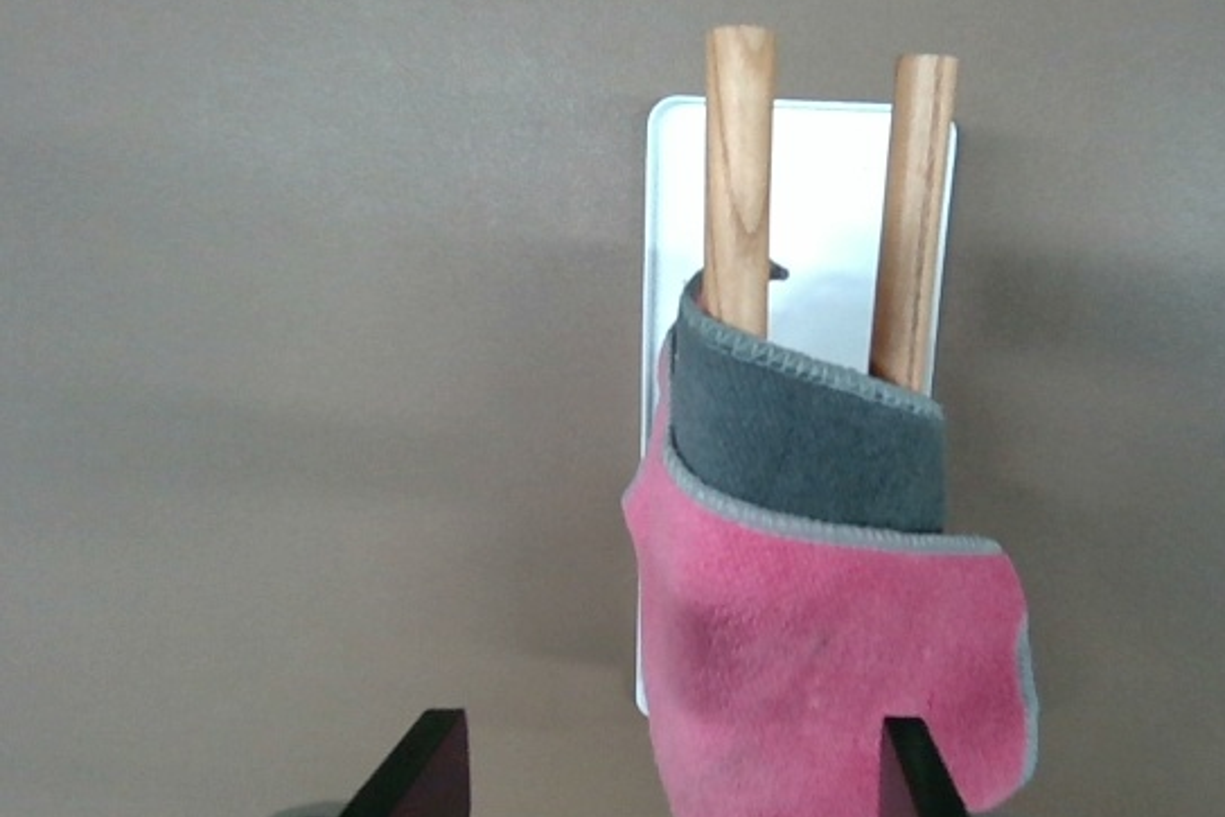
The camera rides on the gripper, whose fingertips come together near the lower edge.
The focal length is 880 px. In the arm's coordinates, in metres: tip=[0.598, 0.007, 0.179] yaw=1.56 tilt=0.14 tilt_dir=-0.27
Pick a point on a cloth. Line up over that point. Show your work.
Cloth: pixel (838, 664)
Where the gripper would land: (693, 660)
Gap right in the picture ≈ 0.036 m
Gap up in the picture ≈ -0.009 m
Picture right, in the arm's axes = (cos(yaw), sin(yaw)) = (cos(1.56), sin(1.56)) = (0.011, 1.000)
Picture up, in the arm's axes = (-sin(yaw), cos(yaw)) = (-1.000, 0.011)
Move = gap right * picture right + gap up * picture up = 0.036 * (0.011, 1.000) + (-0.009) * (-1.000, 0.011) = (0.009, 0.036) m
New position = tip + move = (0.598, 0.007) + (0.009, 0.036) = (0.607, 0.043) m
Length of the move = sqrt(0.009^2 + 0.036^2) = 0.037 m
Already lined up (within 0.02 m)? 0.037 >= 0.02, so no
